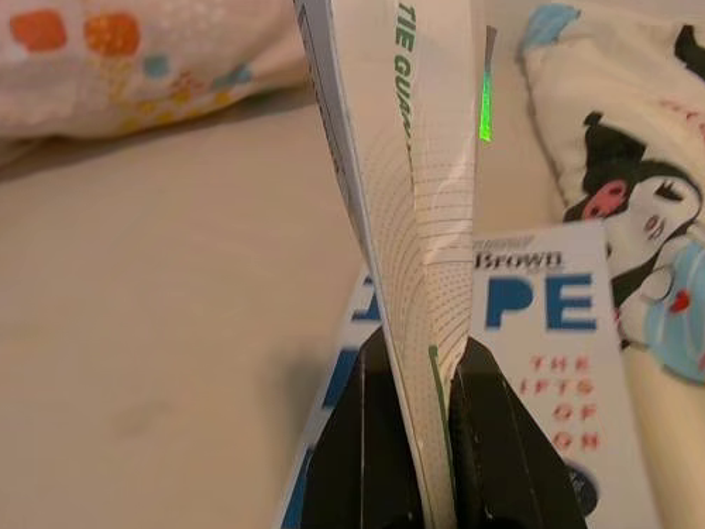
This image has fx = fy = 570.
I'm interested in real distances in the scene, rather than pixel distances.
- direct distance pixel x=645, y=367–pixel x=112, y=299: 11 inches.
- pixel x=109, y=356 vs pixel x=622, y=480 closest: Pixel x=622, y=480.
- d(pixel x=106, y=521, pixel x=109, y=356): 3 inches.
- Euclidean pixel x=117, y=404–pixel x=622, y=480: 9 inches.
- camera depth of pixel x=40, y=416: 10 inches.
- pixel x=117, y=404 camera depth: 10 inches.
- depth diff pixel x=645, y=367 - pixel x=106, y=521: 2 inches.
